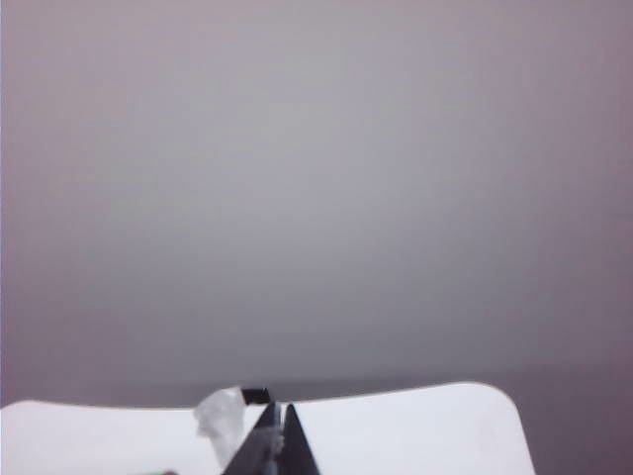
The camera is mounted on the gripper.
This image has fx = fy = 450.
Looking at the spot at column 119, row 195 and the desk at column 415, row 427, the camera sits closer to the desk at column 415, row 427.
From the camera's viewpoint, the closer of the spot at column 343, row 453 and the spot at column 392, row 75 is the spot at column 343, row 453.
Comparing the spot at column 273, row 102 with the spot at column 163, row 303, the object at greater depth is the spot at column 163, row 303.
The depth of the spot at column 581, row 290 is seventy-seven centimetres.
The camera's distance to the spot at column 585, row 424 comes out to eighty-nine centimetres.
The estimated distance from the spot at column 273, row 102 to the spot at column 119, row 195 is thirty-six centimetres.
